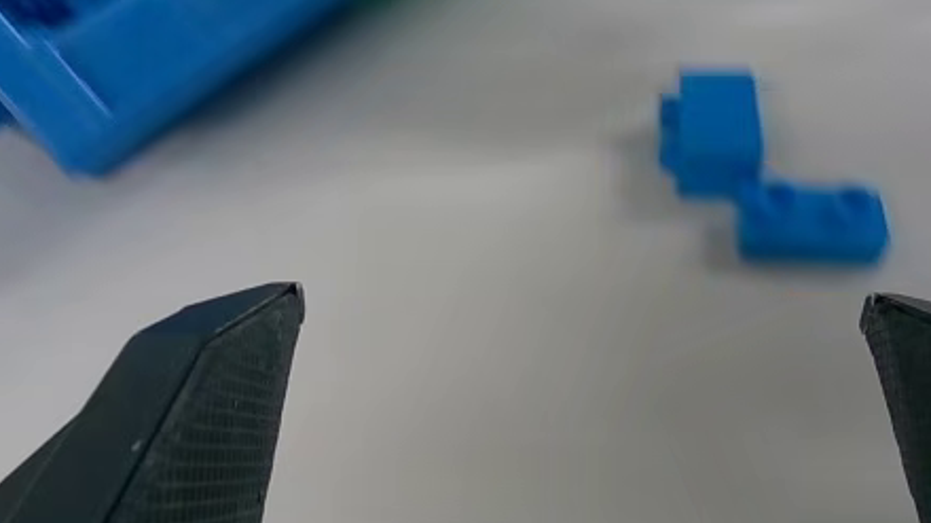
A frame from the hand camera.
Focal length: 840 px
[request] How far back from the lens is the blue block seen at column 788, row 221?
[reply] Maybe 0.184 m.
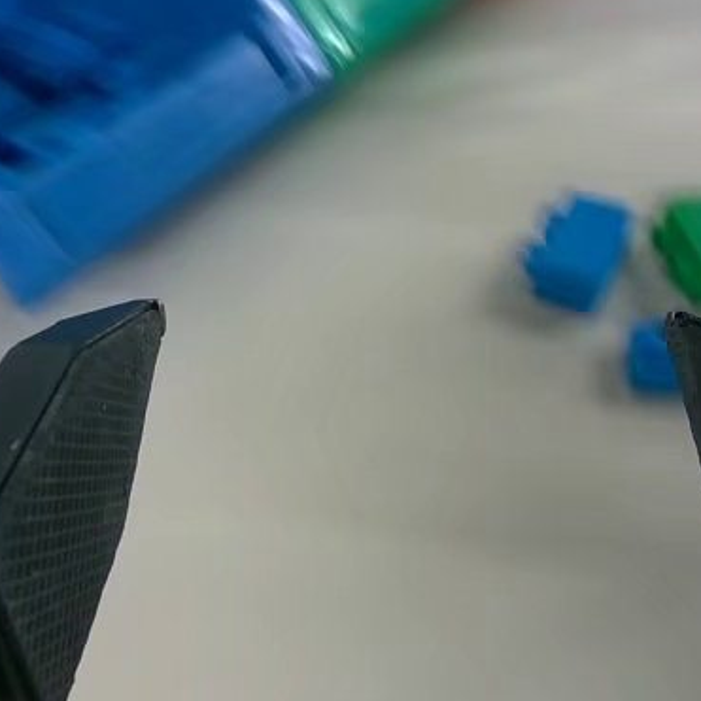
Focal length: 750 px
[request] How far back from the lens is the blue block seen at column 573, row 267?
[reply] Maybe 0.205 m.
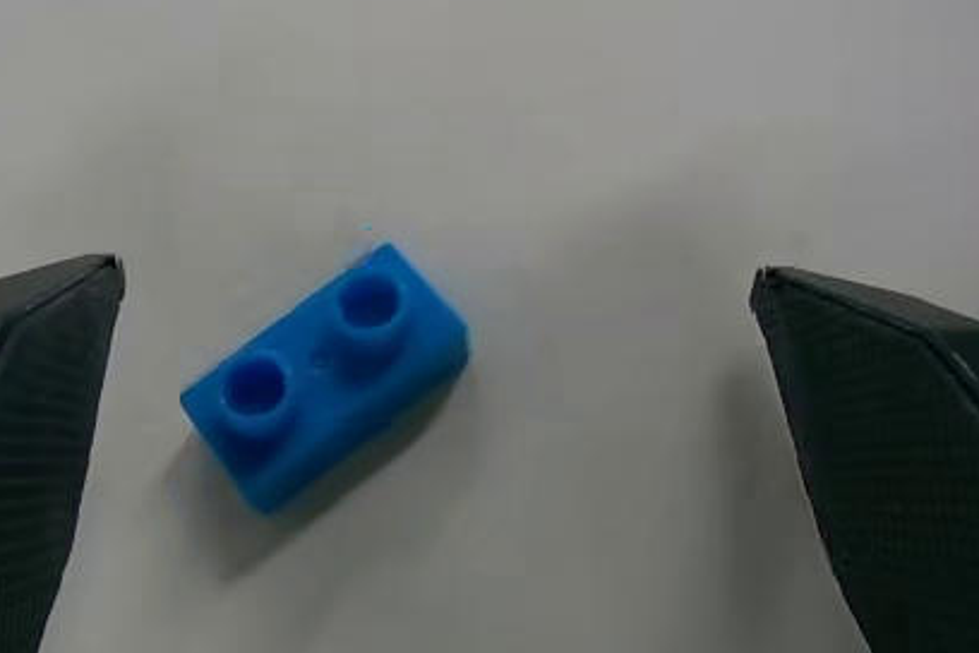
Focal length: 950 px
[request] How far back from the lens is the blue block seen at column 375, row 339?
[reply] Maybe 0.104 m.
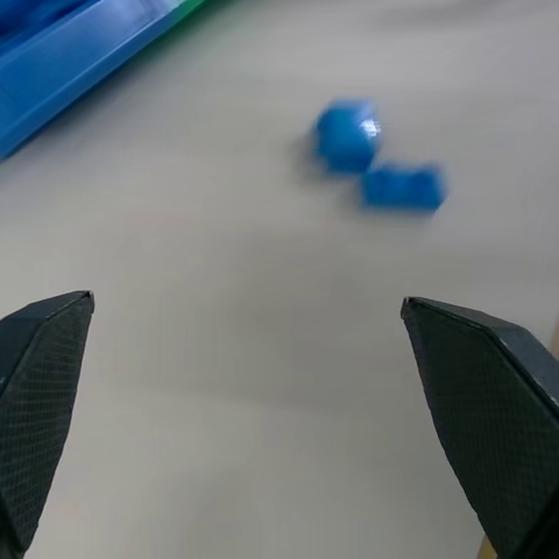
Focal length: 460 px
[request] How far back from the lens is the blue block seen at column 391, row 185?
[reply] Maybe 0.184 m.
